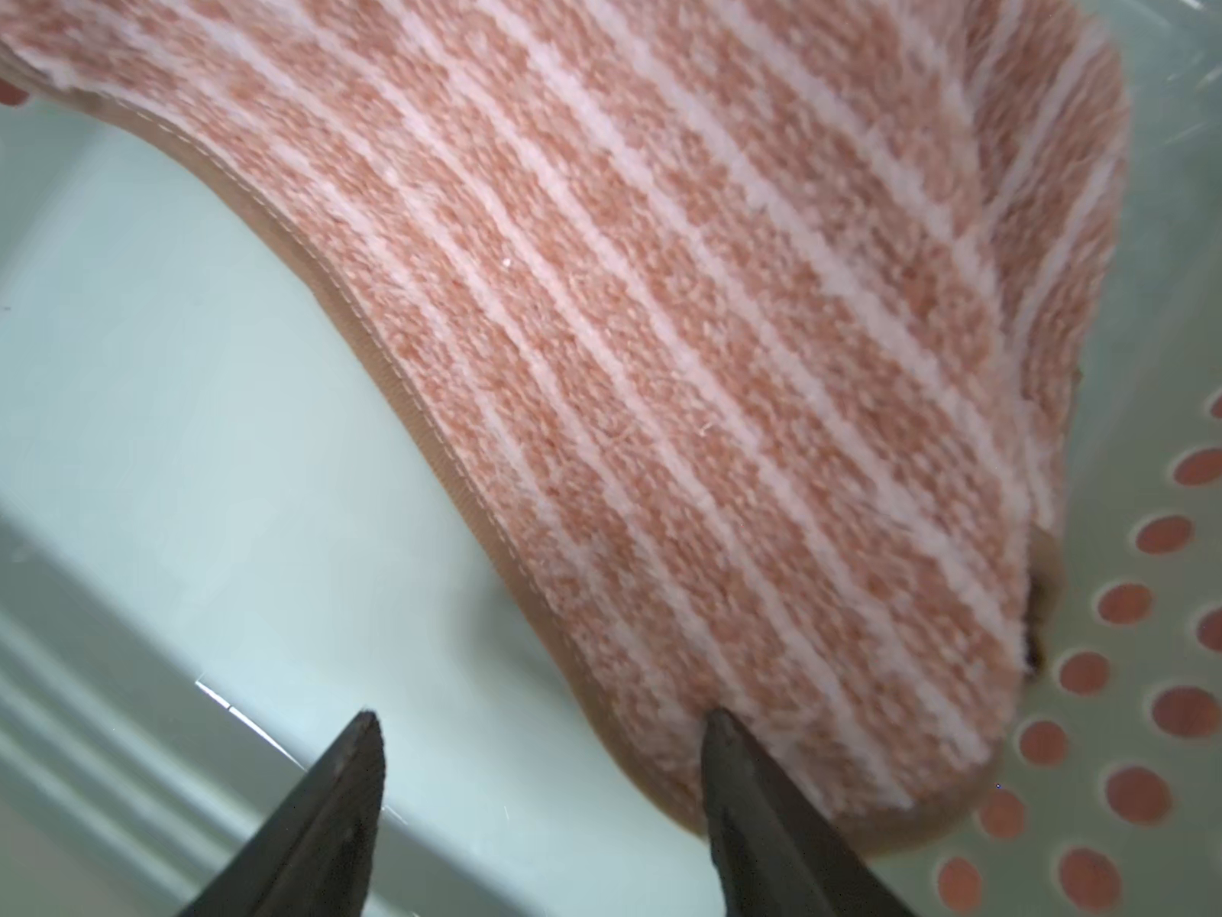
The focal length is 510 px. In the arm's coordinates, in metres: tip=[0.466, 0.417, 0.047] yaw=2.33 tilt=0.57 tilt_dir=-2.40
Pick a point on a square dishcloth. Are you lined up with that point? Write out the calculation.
Square dishcloth: at (712, 358)
Going straight down, the gripper lands at: (553, 697)
Gap right in the image: about 0.029 m
Gap up in the image: about 0.067 m
Image right, in the arm's axes = (cos(yaw), sin(yaw)) = (cos(2.33), sin(2.33)) = (-0.688, 0.725)
Image up, in the arm's axes = (-sin(yaw), cos(yaw)) = (-0.725, -0.688)
Move = gap right * image right + gap up * image up = 0.029 * (-0.688, 0.725) + 0.067 * (-0.725, -0.688) = (-0.069, -0.025) m
Goal = tip + move = (0.466, 0.417) + (-0.069, -0.025) = (0.397, 0.392) m
Length of the move = sqrt((-0.069)^2 + (-0.025)^2) = 0.073 m
Lined up (within 0.02 m)? 0.073 >= 0.02, so no
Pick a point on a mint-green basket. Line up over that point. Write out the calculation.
Mint-green basket: at (37, 358)
Going straight down, the gripper lands at: (553, 697)
Gap right in the image: about -0.122 m
Gap up in the image: about 0.073 m
Image right, in the arm's axes = (cos(yaw), sin(yaw)) = (cos(2.33), sin(2.33)) = (-0.688, 0.725)
Image up, in the arm's axes = (-sin(yaw), cos(yaw)) = (-0.725, -0.688)
Move = gap right * image right + gap up * image up = -0.122 * (-0.688, 0.725) + 0.073 * (-0.725, -0.688) = (0.031, -0.139) m
Goal = tip + move = (0.466, 0.417) + (0.031, -0.139) = (0.497, 0.278) m
Length of the move = sqrt(0.031^2 + (-0.139)^2) = 0.142 m
Lined up already (within 0.02 m)? 0.142 >= 0.02, so no
